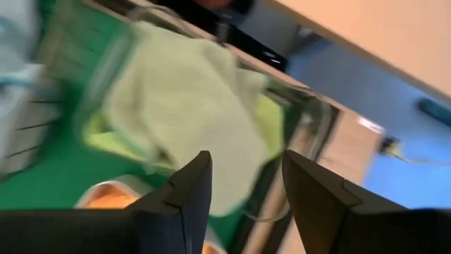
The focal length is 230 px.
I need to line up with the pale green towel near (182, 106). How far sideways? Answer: 5.7cm left, approximately.
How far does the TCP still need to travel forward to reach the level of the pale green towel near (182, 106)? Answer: Still 14.8cm.
